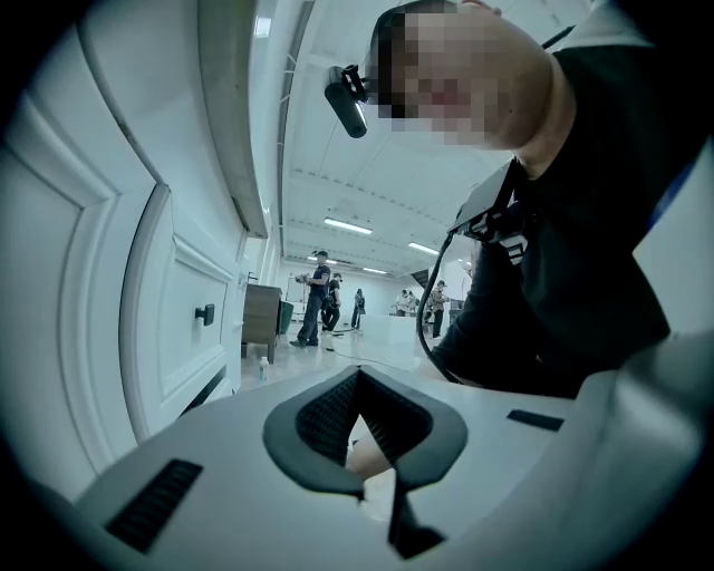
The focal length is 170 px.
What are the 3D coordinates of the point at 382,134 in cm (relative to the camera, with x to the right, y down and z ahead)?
(35.7, -223.0, 197.9)

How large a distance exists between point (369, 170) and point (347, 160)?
1.477 ft

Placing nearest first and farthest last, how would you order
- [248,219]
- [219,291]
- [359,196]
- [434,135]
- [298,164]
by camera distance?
[219,291] → [248,219] → [434,135] → [298,164] → [359,196]

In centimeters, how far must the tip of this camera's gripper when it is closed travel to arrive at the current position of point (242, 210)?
35.0

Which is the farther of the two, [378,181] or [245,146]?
[378,181]

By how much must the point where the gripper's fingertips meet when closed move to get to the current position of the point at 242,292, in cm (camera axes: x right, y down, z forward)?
(-69.7, -0.7, 78.3)

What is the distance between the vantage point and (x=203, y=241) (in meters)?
0.16

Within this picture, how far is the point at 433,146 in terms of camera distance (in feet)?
6.74

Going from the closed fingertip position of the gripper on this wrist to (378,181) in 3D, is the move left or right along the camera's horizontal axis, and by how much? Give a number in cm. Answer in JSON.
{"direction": "right", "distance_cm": 40.0}

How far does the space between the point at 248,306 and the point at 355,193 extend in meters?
2.95

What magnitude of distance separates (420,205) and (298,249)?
3624mm

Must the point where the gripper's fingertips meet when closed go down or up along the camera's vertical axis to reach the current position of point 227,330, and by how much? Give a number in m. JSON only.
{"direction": "down", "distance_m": 0.040}

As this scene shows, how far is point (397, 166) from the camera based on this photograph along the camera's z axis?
256.7cm

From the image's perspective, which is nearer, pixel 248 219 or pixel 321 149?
pixel 248 219

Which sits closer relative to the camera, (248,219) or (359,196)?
(248,219)

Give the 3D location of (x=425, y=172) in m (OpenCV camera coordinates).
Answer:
(1.228, -2.052, 2.599)

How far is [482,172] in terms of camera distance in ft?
7.48

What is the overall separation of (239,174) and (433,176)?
3481 mm

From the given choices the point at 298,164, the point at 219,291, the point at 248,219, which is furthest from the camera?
the point at 298,164

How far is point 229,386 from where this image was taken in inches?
11.63

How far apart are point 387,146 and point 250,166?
114.58 inches

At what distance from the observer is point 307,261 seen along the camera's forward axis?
16.700ft

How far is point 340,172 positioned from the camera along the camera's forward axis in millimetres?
2794

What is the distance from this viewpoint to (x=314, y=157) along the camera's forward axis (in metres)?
2.44

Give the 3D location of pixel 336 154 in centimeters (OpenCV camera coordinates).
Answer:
(-35.9, -218.9, 238.8)

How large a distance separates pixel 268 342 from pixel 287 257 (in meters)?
4.00

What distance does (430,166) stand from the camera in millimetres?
2460
